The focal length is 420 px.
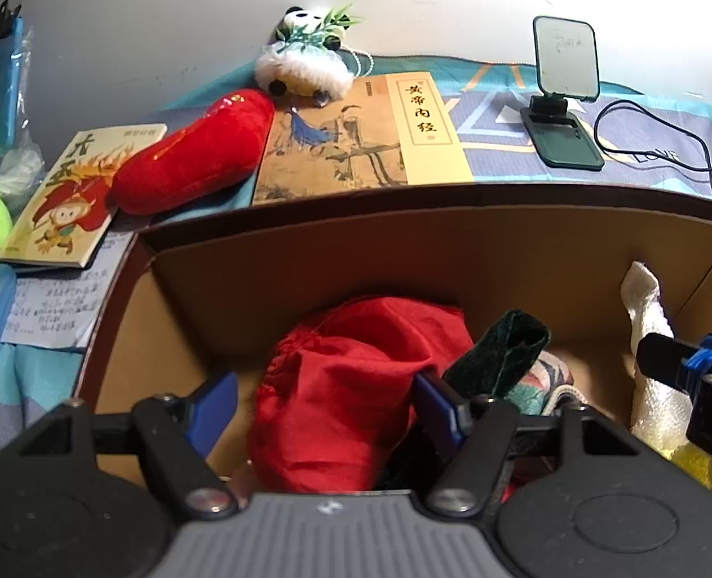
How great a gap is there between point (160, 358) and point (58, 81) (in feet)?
1.753

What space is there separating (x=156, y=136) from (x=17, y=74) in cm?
21.5

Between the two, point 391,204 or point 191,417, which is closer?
point 191,417

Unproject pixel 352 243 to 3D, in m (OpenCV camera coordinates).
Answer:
(-0.002, -0.020, 0.183)

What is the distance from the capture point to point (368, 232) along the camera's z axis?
7.07 inches

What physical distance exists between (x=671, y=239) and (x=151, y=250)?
26.2cm

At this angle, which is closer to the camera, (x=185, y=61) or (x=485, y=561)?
(x=485, y=561)

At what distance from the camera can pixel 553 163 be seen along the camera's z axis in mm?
349

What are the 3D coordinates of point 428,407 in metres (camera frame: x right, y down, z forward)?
(0.022, 0.036, 0.122)

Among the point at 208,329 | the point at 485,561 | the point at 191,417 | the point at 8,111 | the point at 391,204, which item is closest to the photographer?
the point at 485,561

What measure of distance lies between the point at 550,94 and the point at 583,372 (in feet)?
0.876

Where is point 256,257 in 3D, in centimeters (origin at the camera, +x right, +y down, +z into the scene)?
(-4.4, -1.4, 18.2)

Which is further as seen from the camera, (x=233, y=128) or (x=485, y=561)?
(x=233, y=128)

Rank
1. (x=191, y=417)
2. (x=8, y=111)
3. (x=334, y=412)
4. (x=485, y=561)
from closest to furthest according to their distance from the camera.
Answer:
(x=485, y=561) < (x=191, y=417) < (x=334, y=412) < (x=8, y=111)

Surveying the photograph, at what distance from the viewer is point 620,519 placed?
0.159 ft

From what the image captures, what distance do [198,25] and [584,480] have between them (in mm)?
538

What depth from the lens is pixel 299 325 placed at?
0.213m

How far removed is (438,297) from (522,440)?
12.2 centimetres

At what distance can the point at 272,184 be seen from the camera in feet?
1.125

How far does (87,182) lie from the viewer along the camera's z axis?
1.226 feet

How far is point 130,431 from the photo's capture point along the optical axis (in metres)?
0.086

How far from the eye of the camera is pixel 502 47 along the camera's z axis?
1.375 feet

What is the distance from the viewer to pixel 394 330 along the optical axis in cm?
18.1
